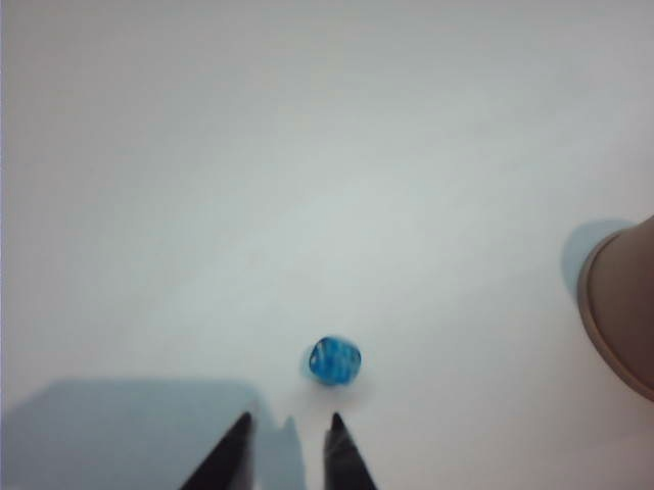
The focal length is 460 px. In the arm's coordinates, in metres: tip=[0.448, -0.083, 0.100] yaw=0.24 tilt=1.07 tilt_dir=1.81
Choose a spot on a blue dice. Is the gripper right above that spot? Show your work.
Blue dice: pixel (334, 359)
Where the gripper would land: (303, 467)
Gap right in the picture ≈ 0.008 m
Gap up in the picture ≈ 0.030 m
Picture right, in the arm's axes = (cos(yaw), sin(yaw)) = (cos(0.24), sin(0.24)) = (0.971, 0.238)
Picture up, in the arm's axes = (-sin(yaw), cos(yaw)) = (-0.238, 0.971)
Move = gap right × picture right + gap up × picture up = 0.008 × (0.971, 0.238) + 0.030 × (-0.238, 0.971) = (0.001, 0.031) m
New position = tip + move = (0.448, -0.083) + (0.001, 0.031) = (0.449, -0.052) m
Distance to move = √(0.001² + 0.031²) = 0.031 m
Lined up (within 0.02 m)? 0.031 ≥ 0.02, so no
